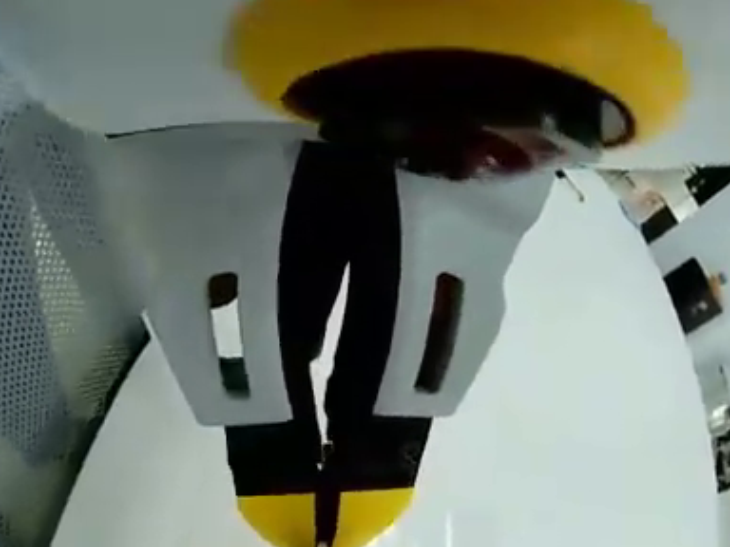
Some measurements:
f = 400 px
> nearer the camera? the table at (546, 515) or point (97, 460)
point (97, 460)
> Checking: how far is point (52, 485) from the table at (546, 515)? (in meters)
0.368 m
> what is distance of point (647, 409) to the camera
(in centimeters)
50.6 cm
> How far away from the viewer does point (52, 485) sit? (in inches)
5.5 in
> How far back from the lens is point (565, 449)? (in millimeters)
335 mm
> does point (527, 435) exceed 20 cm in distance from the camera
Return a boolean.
true
